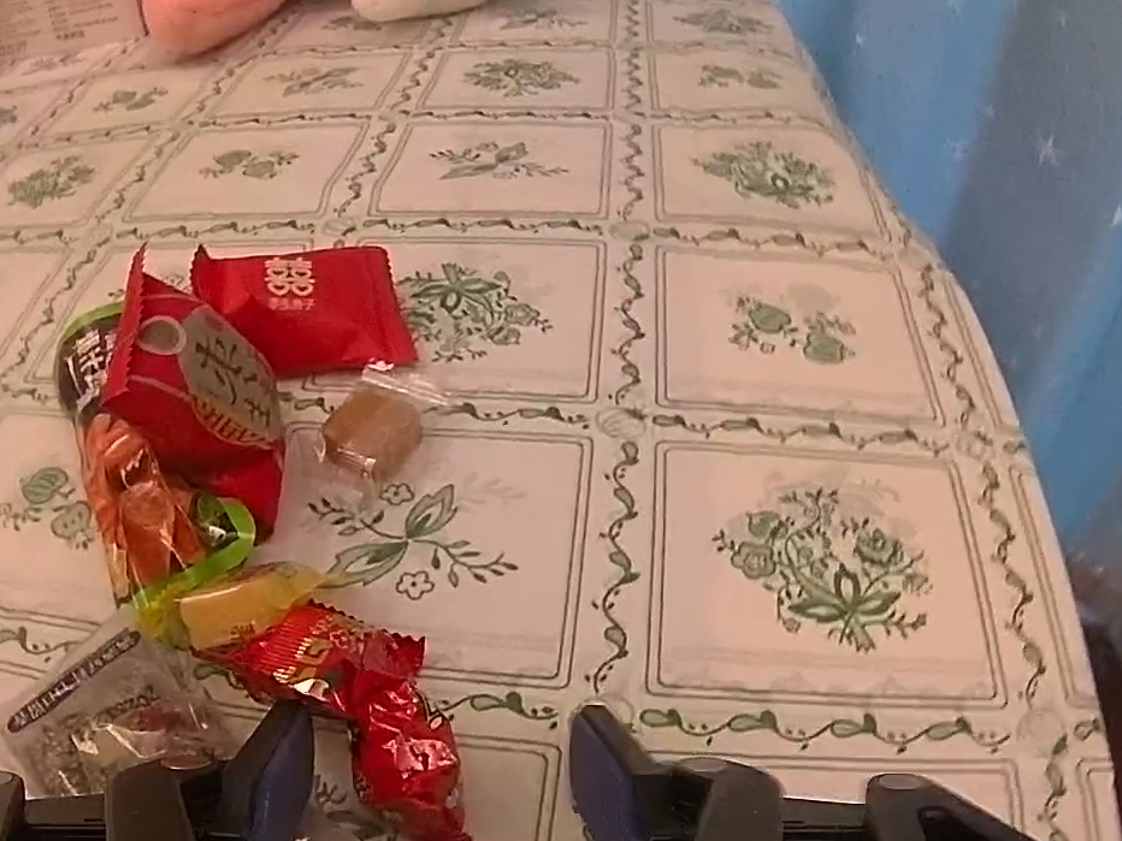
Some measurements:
**Seen from the camera, does the crinkled red wrapper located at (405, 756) have to move closer or farther to get over to the red snack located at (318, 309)?**
farther

**hey, quick one: which side does the red snack need to scoot toward to be centred horizontally in the picture?**
right

**In image coordinates, must the red snack move up or down to reach the crinkled red wrapper?**
down

